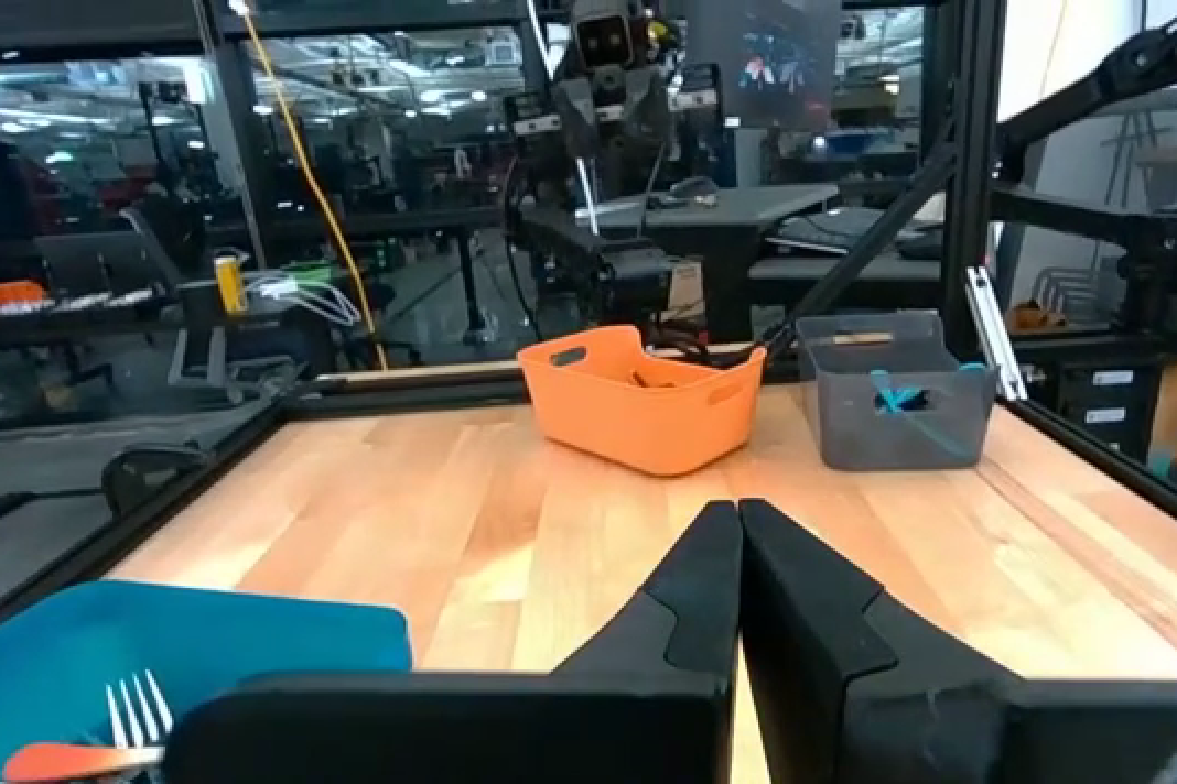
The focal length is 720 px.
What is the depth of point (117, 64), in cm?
304.5
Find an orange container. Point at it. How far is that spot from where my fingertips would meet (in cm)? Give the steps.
Where the fingertips would meet: pixel (732, 528), depth ≈ 11.0 cm
Orange container: pixel (651, 410), depth ≈ 53.2 cm
Ahead = object depth - fingertip depth = 53.2 - 11.0 = 42.2 cm
Right of the fingertips ≈ -2.1 cm
Down from the fingertips ≈ -1.4 cm
Distance = sqrt(ahead^2 + right^2 + down^2) = sqrt(42.2^2 + (-2.1)^2 + (-1.4)^2) = 42.3 cm
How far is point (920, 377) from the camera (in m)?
0.519
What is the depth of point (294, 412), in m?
0.742
